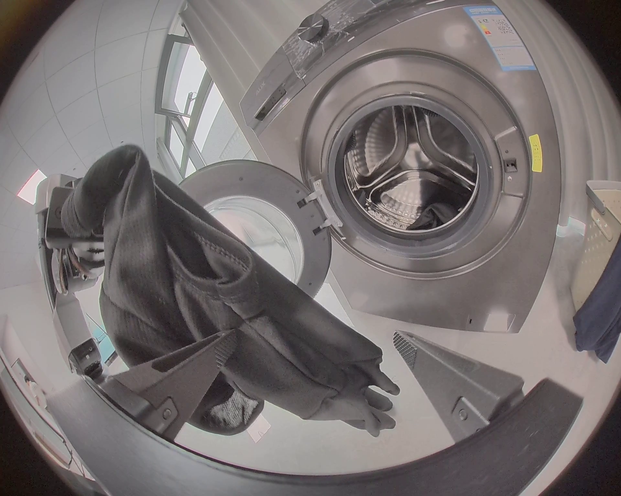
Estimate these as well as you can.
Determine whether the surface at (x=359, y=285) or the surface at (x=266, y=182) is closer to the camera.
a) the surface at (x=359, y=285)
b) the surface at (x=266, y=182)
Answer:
b) the surface at (x=266, y=182)
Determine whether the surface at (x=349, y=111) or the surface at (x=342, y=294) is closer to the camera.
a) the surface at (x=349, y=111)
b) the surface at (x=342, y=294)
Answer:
a) the surface at (x=349, y=111)
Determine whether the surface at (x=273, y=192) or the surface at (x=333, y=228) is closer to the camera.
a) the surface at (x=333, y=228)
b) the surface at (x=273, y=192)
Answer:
b) the surface at (x=273, y=192)
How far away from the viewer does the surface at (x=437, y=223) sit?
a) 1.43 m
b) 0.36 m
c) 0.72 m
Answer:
b) 0.36 m
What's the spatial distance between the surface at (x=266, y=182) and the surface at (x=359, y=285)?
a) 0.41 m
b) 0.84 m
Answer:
a) 0.41 m
